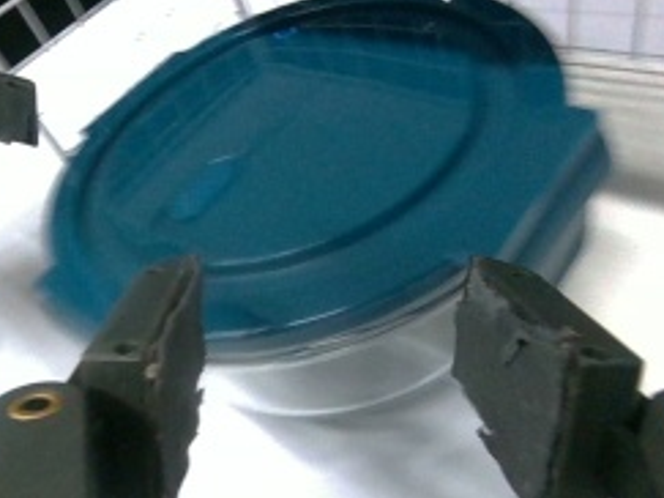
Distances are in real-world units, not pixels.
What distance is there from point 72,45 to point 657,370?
0.490 metres

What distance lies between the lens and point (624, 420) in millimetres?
72

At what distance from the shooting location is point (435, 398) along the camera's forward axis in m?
0.193

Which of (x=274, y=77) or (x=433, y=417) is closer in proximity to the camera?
(x=433, y=417)

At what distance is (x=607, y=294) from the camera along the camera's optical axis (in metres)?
0.188

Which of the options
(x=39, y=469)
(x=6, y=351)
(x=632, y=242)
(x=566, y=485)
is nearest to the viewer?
(x=39, y=469)

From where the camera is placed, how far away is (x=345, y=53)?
0.688ft

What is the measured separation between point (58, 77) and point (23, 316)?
252 millimetres

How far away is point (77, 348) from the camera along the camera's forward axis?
0.812 ft

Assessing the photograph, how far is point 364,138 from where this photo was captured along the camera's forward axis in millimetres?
180

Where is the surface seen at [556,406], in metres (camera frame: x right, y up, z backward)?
(0.026, -0.019, -0.073)

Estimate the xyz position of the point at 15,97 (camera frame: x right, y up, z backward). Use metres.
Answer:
(-0.118, 0.057, -0.213)

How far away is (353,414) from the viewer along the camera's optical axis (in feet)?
0.641

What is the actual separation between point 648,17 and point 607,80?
0.053m

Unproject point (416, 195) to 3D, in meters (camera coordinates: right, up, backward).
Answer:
(0.021, 0.014, -0.157)

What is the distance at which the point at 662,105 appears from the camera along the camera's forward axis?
236 mm

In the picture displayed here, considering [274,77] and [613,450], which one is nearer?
[613,450]

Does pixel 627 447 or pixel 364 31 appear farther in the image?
pixel 364 31

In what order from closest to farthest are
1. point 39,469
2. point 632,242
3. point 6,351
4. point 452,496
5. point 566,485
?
point 39,469
point 566,485
point 452,496
point 632,242
point 6,351

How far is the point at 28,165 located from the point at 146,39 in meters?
0.142

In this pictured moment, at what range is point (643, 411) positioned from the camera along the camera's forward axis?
71 mm

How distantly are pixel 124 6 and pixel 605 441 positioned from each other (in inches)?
21.35
